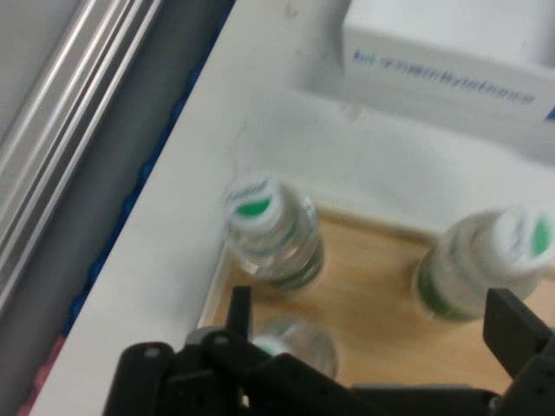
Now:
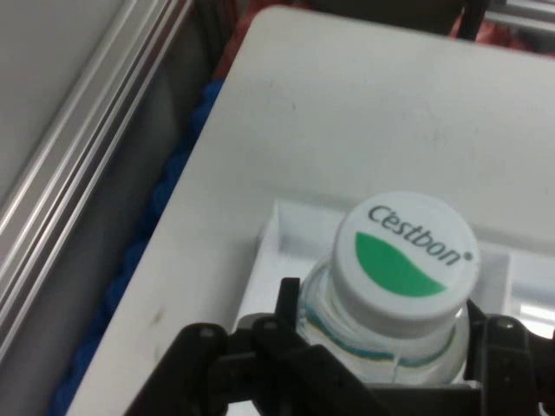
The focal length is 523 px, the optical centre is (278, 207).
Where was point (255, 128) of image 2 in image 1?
out of view
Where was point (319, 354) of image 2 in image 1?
on the gripper
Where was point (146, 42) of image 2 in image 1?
out of view
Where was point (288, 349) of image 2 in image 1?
on the gripper
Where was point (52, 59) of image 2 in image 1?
out of view
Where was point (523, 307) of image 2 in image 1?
out of view
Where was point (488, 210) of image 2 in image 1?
out of view
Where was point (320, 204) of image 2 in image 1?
out of view
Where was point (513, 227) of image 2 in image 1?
out of view
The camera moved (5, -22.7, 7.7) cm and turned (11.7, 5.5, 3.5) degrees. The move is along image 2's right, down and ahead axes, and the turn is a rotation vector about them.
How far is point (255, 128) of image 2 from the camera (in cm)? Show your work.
In image 1: out of view, so can't triangulate
Depth by eye ≈ 57.6 cm
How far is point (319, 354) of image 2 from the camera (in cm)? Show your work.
In image 1: it moves with the camera, so can't triangulate
Depth by eye ≈ 11.0 cm
